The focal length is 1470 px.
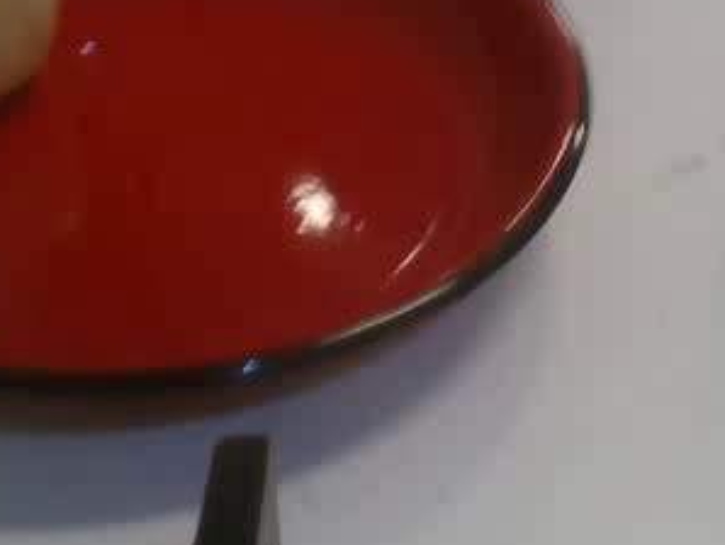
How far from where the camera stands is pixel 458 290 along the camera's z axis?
34.3 cm

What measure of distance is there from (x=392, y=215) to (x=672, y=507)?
0.372ft

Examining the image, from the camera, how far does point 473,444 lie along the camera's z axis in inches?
13.69

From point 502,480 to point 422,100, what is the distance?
0.139 m

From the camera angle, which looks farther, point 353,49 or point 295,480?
point 353,49

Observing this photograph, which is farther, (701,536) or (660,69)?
(660,69)

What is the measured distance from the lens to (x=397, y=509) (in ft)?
1.090

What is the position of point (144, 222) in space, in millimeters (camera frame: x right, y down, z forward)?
(-59, -13, 396)

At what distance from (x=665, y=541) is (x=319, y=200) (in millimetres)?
135

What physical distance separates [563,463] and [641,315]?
0.187 feet

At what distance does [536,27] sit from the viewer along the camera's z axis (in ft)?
1.387

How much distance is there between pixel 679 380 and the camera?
367 millimetres

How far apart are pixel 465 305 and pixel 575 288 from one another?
0.031 m

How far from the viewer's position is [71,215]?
0.397 meters

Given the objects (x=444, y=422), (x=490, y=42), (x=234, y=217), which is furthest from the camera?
(x=490, y=42)

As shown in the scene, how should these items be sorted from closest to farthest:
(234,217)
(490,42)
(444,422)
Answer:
(444,422), (234,217), (490,42)

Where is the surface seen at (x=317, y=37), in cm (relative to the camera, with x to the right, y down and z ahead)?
(-1.4, -7.4, 46.1)

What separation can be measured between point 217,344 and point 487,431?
0.069 meters

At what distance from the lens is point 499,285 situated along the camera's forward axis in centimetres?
38.8

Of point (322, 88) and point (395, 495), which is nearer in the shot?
point (395, 495)

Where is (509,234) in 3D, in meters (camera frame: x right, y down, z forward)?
(0.036, -0.009, 0.358)

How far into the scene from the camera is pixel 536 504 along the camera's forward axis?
335 mm

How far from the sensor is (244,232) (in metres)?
0.395
